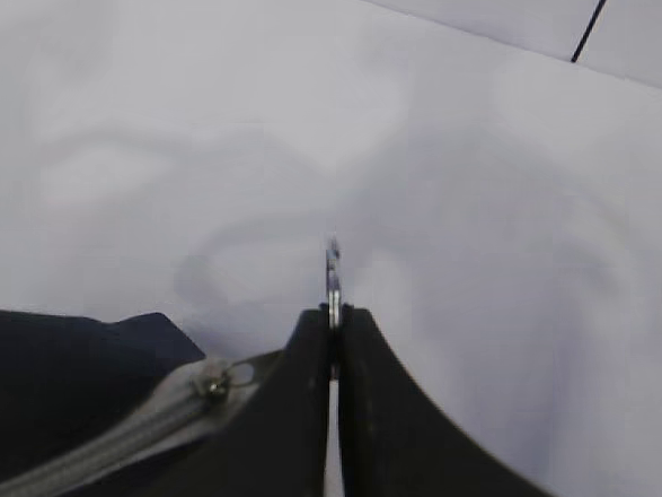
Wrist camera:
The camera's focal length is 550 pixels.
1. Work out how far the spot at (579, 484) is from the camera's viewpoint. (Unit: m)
approximately 0.26 m
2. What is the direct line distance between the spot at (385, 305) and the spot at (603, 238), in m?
approximately 0.13 m
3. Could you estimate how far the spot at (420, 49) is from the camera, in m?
approximately 0.37 m
